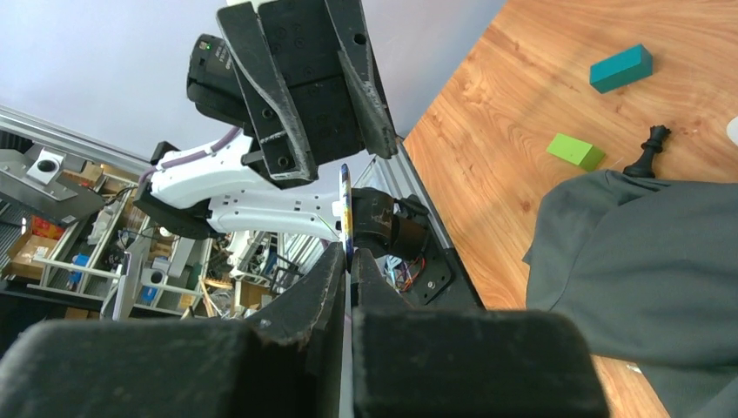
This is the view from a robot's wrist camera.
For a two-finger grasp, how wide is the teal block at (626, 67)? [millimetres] 32 millimetres
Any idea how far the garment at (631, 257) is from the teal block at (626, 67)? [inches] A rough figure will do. 8 inches
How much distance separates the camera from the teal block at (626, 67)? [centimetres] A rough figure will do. 38 centimetres
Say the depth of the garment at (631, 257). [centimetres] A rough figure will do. 30 centimetres
